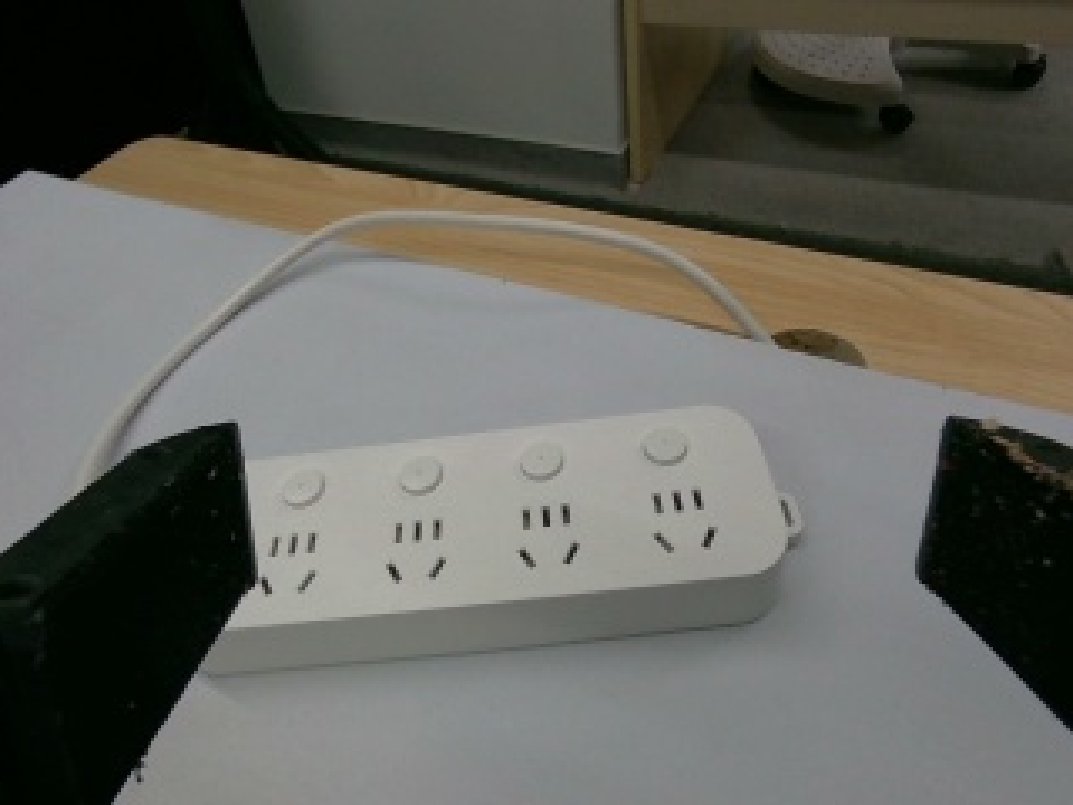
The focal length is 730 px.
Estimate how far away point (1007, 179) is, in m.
1.35
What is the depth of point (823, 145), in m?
1.51
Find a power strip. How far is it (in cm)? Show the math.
Position in the image: (514, 531)
Opposite edges: (484, 435), (506, 645)
Size in the image = sqrt((506 - 484)^2 + (645 - 435)^2) = 211 px
True size ≈ 7.0 cm
Depth = focal length * true size / size in the image = 730 * 7.0 / 211 = 24.2 cm
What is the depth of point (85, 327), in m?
0.39
